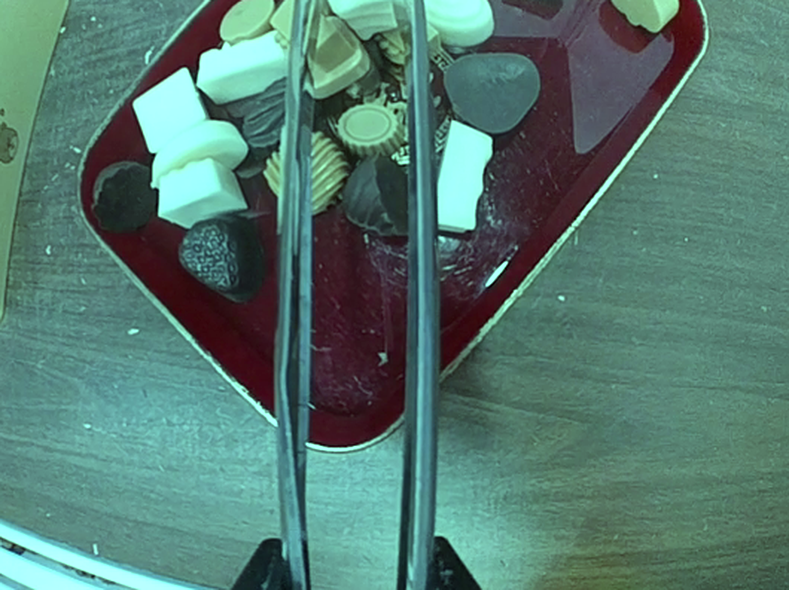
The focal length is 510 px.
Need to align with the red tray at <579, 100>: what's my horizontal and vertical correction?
Right 88mm and up 85mm
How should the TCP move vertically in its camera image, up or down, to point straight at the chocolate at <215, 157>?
Up
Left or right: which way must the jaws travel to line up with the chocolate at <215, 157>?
Left
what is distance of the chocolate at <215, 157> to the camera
Approx. 180mm
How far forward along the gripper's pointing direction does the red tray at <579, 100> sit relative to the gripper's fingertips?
Approx. 124mm
